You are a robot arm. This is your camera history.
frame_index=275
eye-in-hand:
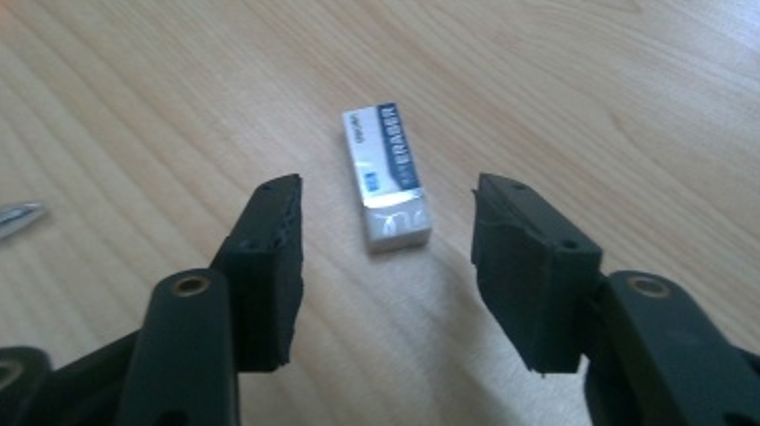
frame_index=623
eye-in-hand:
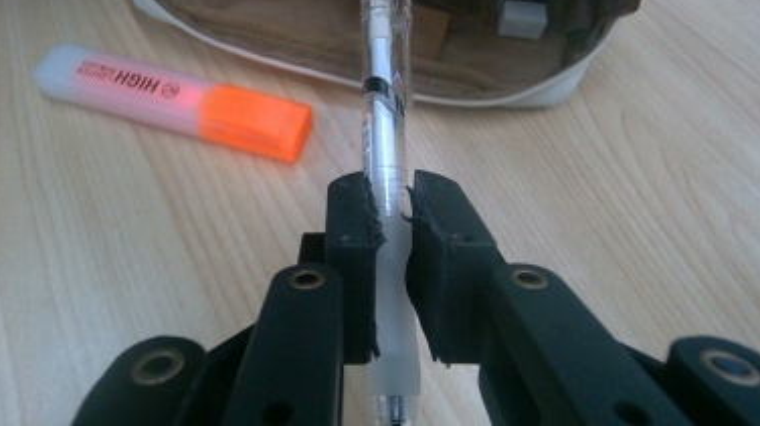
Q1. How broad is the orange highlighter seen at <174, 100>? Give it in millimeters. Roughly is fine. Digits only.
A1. 22

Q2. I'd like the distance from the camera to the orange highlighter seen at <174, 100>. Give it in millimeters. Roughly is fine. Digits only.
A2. 174

